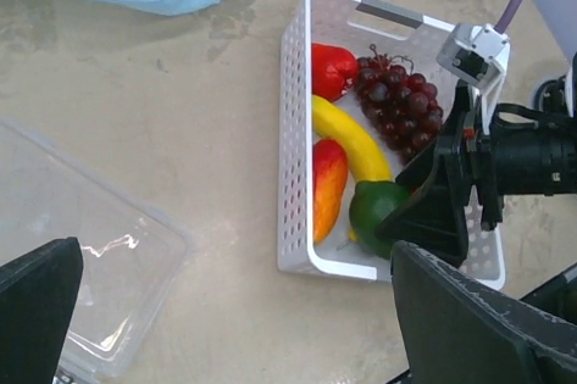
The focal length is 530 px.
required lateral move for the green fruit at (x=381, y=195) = right
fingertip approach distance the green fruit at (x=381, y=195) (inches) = 8.7
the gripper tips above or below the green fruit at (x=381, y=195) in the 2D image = below
